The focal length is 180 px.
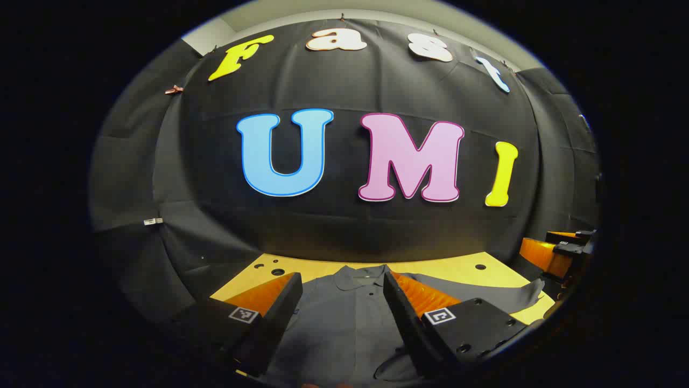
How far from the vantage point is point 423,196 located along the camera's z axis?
51.9 cm

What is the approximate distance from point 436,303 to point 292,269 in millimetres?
643

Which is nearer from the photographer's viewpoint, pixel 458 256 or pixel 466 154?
pixel 466 154

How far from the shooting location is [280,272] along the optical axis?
58.1 centimetres

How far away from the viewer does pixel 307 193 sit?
0.55 m

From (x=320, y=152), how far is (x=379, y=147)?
0.18m

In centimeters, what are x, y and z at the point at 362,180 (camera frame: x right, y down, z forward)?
(5.5, -5.8, 52.4)

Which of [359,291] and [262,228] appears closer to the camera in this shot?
[359,291]

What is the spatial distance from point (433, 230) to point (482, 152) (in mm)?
387

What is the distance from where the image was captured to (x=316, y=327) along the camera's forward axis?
0.31 metres

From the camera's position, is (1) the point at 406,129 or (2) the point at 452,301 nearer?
(2) the point at 452,301

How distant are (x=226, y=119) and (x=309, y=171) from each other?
16.34 inches

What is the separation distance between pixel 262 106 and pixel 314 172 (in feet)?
1.09

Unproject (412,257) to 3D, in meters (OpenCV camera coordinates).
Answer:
(0.277, 0.278, 0.623)

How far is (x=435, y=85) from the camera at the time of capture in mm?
408

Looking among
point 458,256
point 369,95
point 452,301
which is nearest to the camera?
point 452,301

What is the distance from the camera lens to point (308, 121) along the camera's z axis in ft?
1.57

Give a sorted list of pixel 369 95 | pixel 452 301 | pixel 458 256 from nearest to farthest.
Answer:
pixel 452 301
pixel 369 95
pixel 458 256

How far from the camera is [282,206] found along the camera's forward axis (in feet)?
1.88

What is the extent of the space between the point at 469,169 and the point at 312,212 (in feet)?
1.90

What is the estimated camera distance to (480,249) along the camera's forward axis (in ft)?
1.94

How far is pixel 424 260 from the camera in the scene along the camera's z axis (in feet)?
2.09

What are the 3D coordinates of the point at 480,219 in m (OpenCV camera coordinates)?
(0.549, 0.099, 0.533)
